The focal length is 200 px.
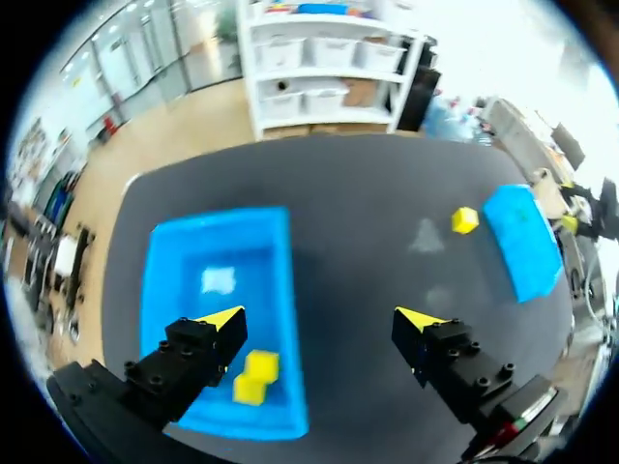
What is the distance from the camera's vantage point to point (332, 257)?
0.26 m

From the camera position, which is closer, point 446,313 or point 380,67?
point 446,313

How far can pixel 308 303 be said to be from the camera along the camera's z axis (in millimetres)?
235

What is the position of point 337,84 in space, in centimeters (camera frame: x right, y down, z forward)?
(13.4, -111.7, 119.2)

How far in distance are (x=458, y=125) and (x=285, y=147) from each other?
5.224ft

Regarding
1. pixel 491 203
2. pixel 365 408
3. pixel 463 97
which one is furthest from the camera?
pixel 463 97

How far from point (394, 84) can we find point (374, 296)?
1.71 m

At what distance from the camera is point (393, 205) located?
30.8cm

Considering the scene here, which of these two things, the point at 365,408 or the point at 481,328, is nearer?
the point at 365,408

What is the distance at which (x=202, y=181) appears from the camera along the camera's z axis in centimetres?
31.4

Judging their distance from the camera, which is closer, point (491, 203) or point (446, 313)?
point (446, 313)

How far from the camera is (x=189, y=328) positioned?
65 millimetres

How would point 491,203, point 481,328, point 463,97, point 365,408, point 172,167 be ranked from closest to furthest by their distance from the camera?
point 365,408 < point 481,328 < point 491,203 < point 172,167 < point 463,97

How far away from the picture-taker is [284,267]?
187 mm

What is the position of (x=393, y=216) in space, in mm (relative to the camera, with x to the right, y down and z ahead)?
(114, -31, 298)

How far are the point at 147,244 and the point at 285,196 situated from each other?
257 mm

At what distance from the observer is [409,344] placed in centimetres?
8.1

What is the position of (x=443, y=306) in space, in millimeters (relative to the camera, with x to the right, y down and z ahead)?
(176, 100, 237)

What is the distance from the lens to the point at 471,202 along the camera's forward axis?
0.33m

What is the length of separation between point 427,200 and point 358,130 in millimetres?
1466

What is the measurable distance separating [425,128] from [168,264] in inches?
82.31

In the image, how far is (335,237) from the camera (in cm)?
27.6

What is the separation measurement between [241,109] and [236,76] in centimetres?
112.8
